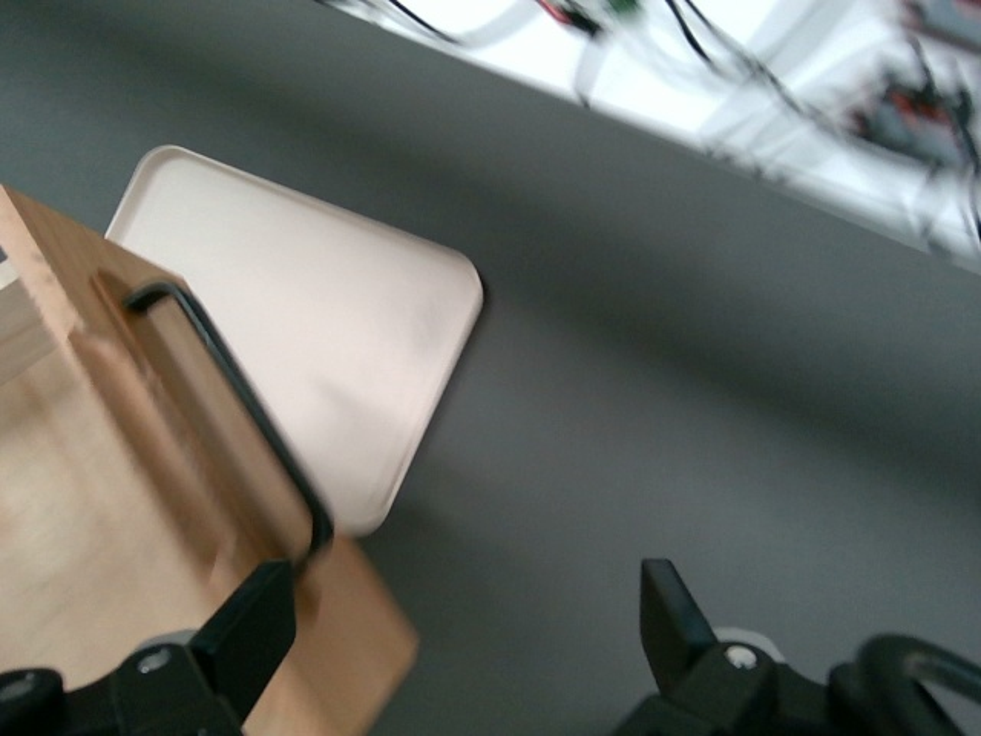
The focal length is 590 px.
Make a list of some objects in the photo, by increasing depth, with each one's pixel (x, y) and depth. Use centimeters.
1. wooden drawer box: [115, 433]; 19.0 cm
2. beige plastic tray: [350, 330]; 55.9 cm

